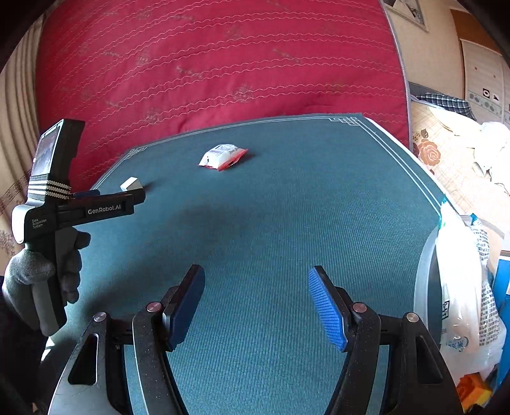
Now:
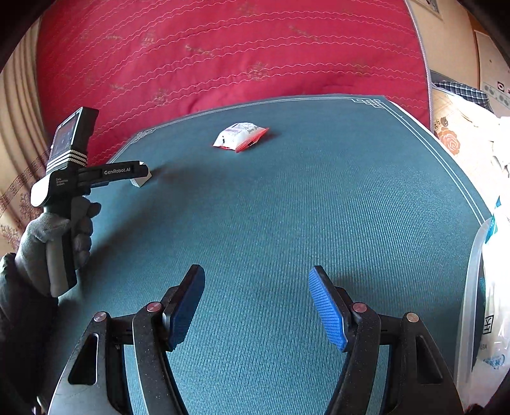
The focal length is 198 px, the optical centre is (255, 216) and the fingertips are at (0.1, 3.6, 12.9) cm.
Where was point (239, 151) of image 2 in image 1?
[221, 170]
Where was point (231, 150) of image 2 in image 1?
[214, 169]
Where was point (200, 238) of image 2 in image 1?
[192, 251]
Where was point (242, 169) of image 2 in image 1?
[226, 187]
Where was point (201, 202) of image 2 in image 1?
[191, 217]
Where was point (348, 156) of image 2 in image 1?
[325, 173]
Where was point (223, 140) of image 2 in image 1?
[208, 160]
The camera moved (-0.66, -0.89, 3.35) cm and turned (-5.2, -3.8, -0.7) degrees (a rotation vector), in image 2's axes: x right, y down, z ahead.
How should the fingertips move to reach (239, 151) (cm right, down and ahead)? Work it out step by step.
In image 1: (221, 170)
Lens distortion: small
With the camera's turn undone = (221, 170) rotated by (5.2, 3.8, 0.7) degrees = (234, 151)
Disparity in x = 234 - 239 = -5 px, too small to triangulate
Depth by eye ~ 27.0 cm
Right of the camera ~ -2.2 cm
Down from the camera ~ -9.2 cm
Offset = (right, down, depth) - fingertips = (-2.2, -9.2, 27.0) - (0.1, 3.6, 12.9) = (-2.3, -12.8, 14.1) cm
Is that point where the fingertips would close? no
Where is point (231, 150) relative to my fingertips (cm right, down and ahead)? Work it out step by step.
In image 1: (214, 169)
Lens distortion: small
With the camera's turn undone = (214, 169) rotated by (5.2, 3.8, 0.7) degrees = (227, 150)
Disparity in x = 227 - 231 = -4 px, too small to triangulate
Depth by eye ~ 29.1 cm
Right of the camera ~ -3.6 cm
Down from the camera ~ -10.2 cm
Offset = (right, down, depth) - fingertips = (-3.6, -10.2, 29.1) - (0.1, 3.6, 12.9) = (-3.7, -13.8, 16.2) cm
Is that point where the fingertips would close? no
